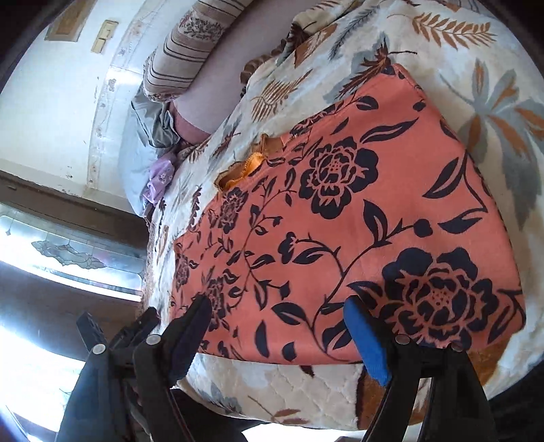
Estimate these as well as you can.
i need the depth for the point at [157, 242]
Answer:
747 millimeters
whether the point at [262, 299] is farther from the viewer than the point at [388, 363]
Answer:
yes
Does the camera see the point at [238, 86] from a shorter distance than the point at [390, 78]?
Answer:
no
How far does the camera sit from the point at [186, 301]?
Answer:
320 millimeters
i need the depth for the point at [363, 230]
Answer:
128 millimeters
